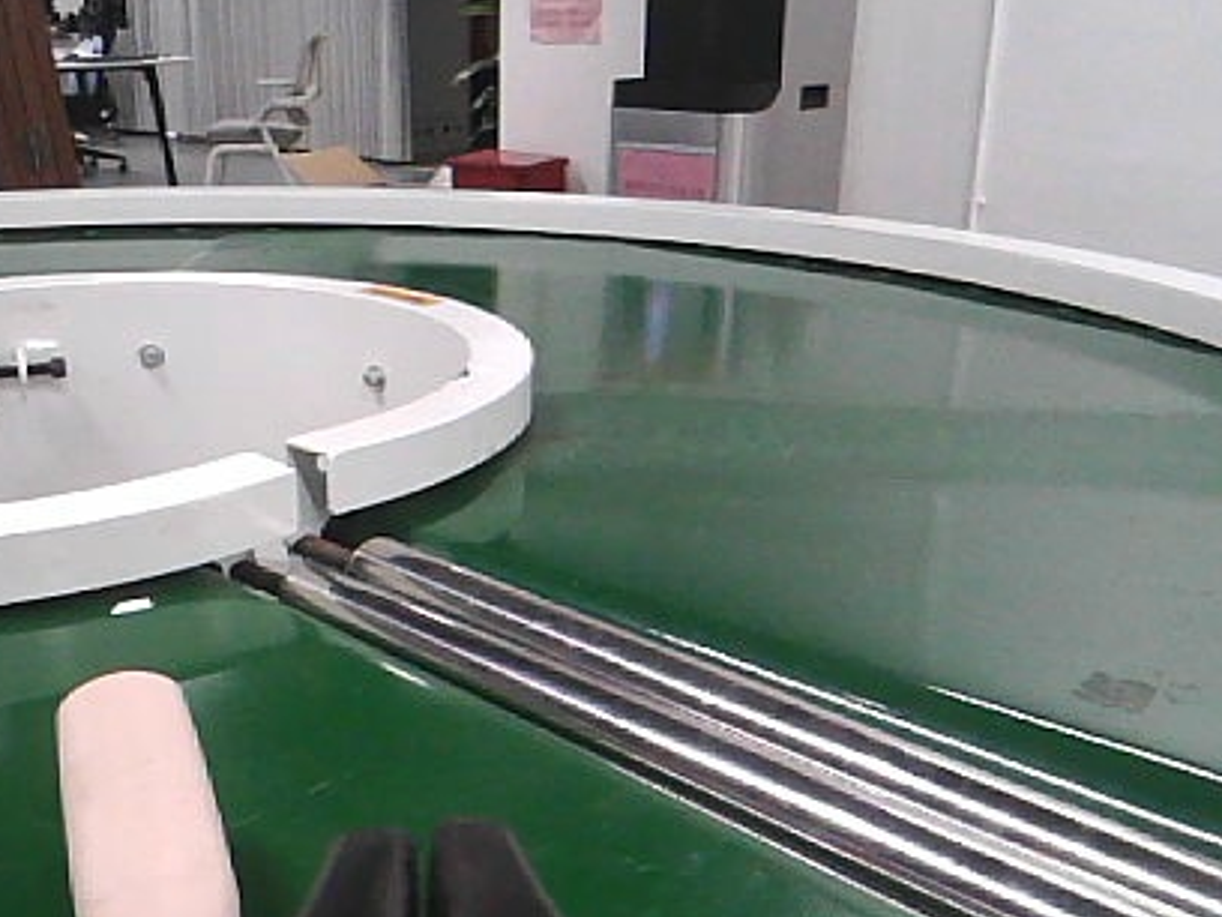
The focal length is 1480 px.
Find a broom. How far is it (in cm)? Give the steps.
Location: (148, 855)
Edges: (75, 913), (233, 878)
Span in pixels = √((233 − 75)² + (913 − 878)²) = 162 px
Actual span ≈ 3.7 cm
Depth = focal length × actual span / span in pixels = 1480 × 3.7 / 162 = 33.8 cm
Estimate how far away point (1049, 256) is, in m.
1.216
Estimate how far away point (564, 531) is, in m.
0.728
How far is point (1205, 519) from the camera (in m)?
0.721
